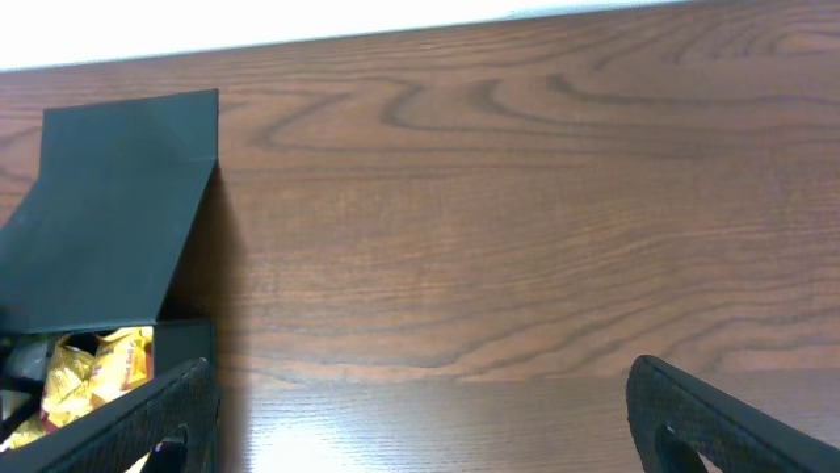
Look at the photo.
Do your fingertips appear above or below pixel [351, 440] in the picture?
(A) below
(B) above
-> (B)
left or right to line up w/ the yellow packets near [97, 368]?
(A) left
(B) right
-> (A)
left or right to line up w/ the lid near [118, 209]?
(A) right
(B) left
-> (B)
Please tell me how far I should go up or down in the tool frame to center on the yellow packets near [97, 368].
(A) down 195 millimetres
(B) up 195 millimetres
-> (A)
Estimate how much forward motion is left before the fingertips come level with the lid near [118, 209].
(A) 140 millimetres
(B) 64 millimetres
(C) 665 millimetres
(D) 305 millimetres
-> (D)
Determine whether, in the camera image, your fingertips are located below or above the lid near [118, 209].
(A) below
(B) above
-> (A)
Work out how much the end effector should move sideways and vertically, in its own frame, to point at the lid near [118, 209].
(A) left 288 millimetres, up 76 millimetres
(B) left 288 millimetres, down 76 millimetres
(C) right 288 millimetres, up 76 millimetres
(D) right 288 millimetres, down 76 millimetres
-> (B)
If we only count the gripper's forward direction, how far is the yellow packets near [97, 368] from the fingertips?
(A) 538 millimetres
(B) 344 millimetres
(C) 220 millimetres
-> (C)
